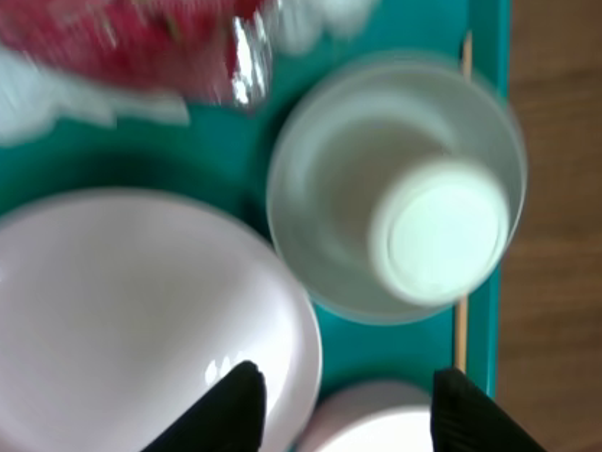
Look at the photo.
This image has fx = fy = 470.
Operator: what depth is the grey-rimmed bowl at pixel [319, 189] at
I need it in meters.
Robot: 0.200 meters
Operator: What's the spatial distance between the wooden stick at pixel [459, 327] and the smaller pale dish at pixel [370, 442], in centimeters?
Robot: 8.6 centimeters
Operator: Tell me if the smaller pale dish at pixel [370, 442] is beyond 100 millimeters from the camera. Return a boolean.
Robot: true
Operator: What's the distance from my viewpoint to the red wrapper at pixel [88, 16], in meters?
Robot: 0.186 meters
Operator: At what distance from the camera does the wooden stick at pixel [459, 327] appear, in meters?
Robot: 0.279 meters
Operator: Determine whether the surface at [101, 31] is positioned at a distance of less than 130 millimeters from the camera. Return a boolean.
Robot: false
